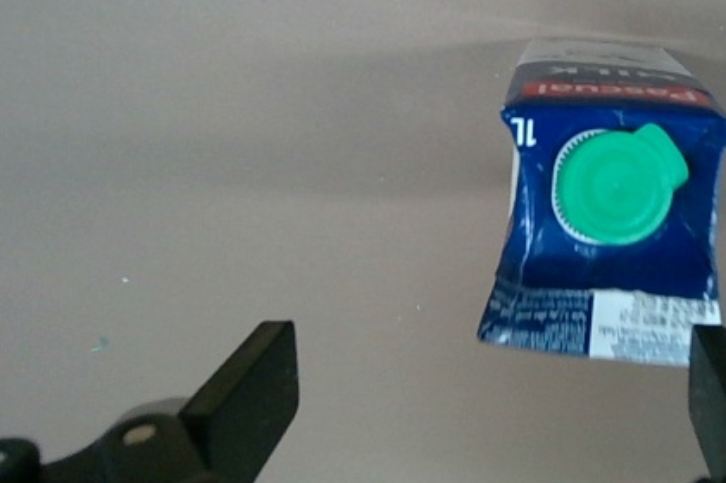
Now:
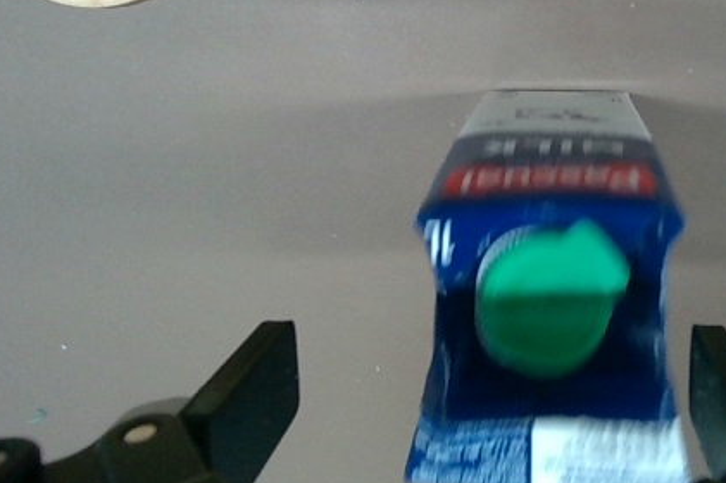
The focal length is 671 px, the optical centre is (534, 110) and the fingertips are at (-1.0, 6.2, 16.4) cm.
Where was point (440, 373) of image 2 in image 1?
[519, 245]
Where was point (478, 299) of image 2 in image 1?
[555, 183]
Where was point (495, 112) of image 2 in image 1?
[548, 50]
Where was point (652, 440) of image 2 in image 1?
[698, 315]
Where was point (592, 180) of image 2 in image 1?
[654, 92]
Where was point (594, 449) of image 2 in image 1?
[646, 320]
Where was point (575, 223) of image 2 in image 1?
[641, 127]
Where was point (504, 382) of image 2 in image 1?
[575, 251]
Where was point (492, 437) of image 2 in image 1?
[558, 305]
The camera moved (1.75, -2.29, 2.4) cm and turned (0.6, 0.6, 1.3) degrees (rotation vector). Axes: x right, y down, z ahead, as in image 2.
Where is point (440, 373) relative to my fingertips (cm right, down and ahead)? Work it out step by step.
In image 1: (519, 245)
Lens distortion: small
With the camera's turn undone = (519, 245) rotated by (-0.6, -0.6, -1.3) degrees = (515, 253)
Parallax in y = 253 - 373 = -120 px
Pixels from centre = 253 - 110 = 143 px
Depth = (focal length · move down - pixels from centre · move ahead) / parallax = (671 · (-2.29) - 143 · 2.4) / (-120) = (-1536.59 - 343.2) / (-120) = -1879.79 / (-120) = 15.7 cm
Right of the camera = (x - centre x) · depth / focal length = (440 - 534) · 15.7 / 671 = -2.2 cm
Down from the camera = (y - centre y) · depth / focal length = (373 - 110) · 15.7 / 671 = 6.2 cm
From the fingertips = (right, down, depth) - fingertips = (-2.2, 6.2, 15.7) - (-1.0, 6.2, 16.4) = (-1.2, 0.0, -0.7) cm
Between the fingers? yes
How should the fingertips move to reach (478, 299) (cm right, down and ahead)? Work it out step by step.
In image 1: (555, 183)
Lens distortion: small
With the camera's turn undone = (555, 183) rotated by (-0.6, -0.6, -1.3) degrees = (550, 190)
Parallax in y = 190 - 299 = -109 px
Pixels from centre = 190 - 110 = 80 px
Depth = (focal length · move down - pixels from centre · move ahead) / parallax = (671 · (-2.29) - 80 · 2.4) / (-109) = (-1536.59 - 192) / (-109) = -1728.59 / (-109) = 15.9 cm
Right of the camera = (x - centre x) · depth / focal length = (478 - 534) · 15.9 / 671 = -1.3 cm
Down from the camera = (y - centre y) · depth / focal length = (299 - 110) · 15.9 / 671 = 4.5 cm
From the fingertips = (right, down, depth) - fingertips = (-1.3, 4.5, 15.9) - (-1.0, 6.2, 16.4) = (-0.3, -1.7, -0.5) cm
Between the fingers? maybe
